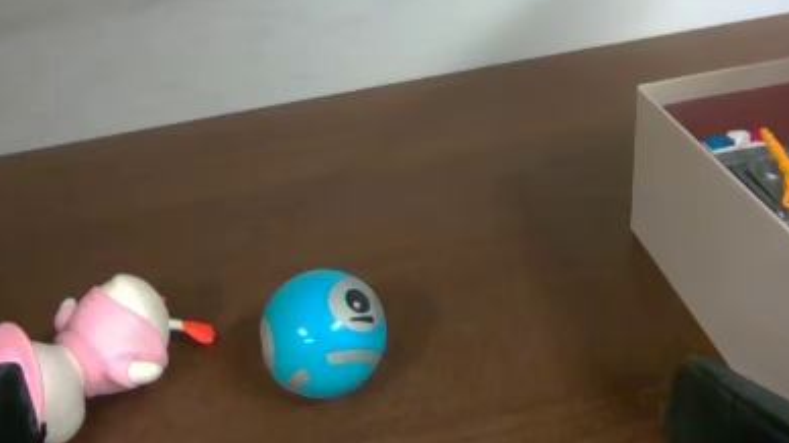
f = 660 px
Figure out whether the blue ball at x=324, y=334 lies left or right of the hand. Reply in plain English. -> To center on the blue ball at x=324, y=334, the arm must translate left.
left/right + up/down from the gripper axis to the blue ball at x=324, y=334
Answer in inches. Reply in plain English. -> Aligning the claw with the blue ball at x=324, y=334 in the gripper's own frame takes 0.6 inches to the left and 4.8 inches down.
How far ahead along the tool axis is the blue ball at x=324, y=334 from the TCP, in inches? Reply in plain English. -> Along the gripper's pointing direction, the blue ball at x=324, y=334 lies ahead of the fingertips by 6.0 inches.
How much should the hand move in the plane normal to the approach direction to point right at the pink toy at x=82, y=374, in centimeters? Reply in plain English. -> The sideways and vertical offset from the gripper's axis to the pink toy at x=82, y=374 is 13.2 centimeters to the left and 15.9 centimeters down.
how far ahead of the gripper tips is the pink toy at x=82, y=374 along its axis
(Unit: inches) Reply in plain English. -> Along the gripper's pointing direction, the pink toy at x=82, y=374 lies ahead of the fingertips by 6.6 inches.
